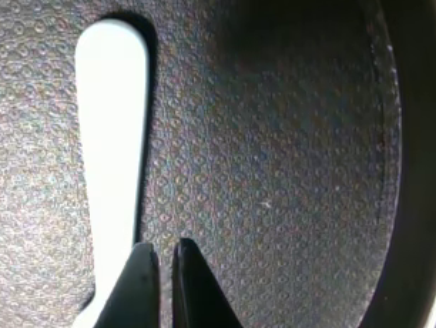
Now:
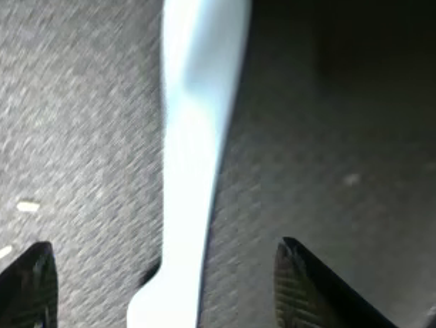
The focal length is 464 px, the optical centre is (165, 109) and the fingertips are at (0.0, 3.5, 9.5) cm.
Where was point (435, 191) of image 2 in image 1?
[343, 211]
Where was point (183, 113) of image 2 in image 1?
[104, 150]
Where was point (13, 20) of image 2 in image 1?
out of view
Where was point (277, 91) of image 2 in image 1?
[189, 127]
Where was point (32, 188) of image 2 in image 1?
out of view
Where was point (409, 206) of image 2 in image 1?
[322, 225]
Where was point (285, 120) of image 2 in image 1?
[200, 153]
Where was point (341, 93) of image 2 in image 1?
[247, 126]
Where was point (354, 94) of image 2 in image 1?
[258, 127]
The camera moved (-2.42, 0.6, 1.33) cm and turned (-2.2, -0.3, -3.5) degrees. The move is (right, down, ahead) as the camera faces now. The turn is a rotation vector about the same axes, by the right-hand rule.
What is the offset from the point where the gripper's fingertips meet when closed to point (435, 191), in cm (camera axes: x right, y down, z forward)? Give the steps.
Match in image 1: (343, 211)
Lens distortion: small
Corrected for the turn = (343, 211) rotated by (2.2, 0.3, 3.5) degrees = (338, 203)
Parallax in x = 338 - 435 = -97 px
Pixels from centre = 338 - 165 = 173 px
Depth = (focal length * move right - pixels from centre * move ahead) / parallax = (464 * (-2.42) - 173 * 1.33) / (-97) = (-1122.88 - 230.09) / (-97) = -1352.97 / (-97) = 13.9 cm
Right of the camera = (x - centre x) * depth / focal length = (435 - 165) * 13.9 / 464 = 8.1 cm
Down from the camera = (y - centre y) * depth / focal length = (191 - 109) * 13.9 / 464 = 2.5 cm
From the fingertips = (right, down, depth) - fingertips = (8.1, 2.5, 13.9) - (0.0, 3.5, 9.5) = (8.1, -1.0, 4.4) cm
Would closing now pinch that exact spot? no
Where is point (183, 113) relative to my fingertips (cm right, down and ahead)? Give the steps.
Match in image 1: (104, 150)
Lens distortion: small
Corrected for the turn = (104, 150) rotated by (2.2, 0.3, 3.5) degrees = (105, 128)
Parallax in x = 105 - 183 = -78 px
Pixels from centre = 105 - 165 = -60 px
Depth = (focal length * move right - pixels from centre * move ahead) / parallax = (464 * (-2.42) - (-60) * 1.33) / (-78) = (-1122.88 - (-79.8)) / (-78) = -1043.08 / (-78) = 13.4 cm
Right of the camera = (x - centre x) * depth / focal length = (183 - 165) * 13.4 / 464 = 0.5 cm
Down from the camera = (y - centre y) * depth / focal length = (113 - 109) * 13.4 / 464 = 0.1 cm
From the fingertips = (right, down, depth) - fingertips = (0.5, 0.1, 13.4) - (0.0, 3.5, 9.5) = (0.5, -3.4, 3.9) cm
Would closing now pinch that exact spot? no
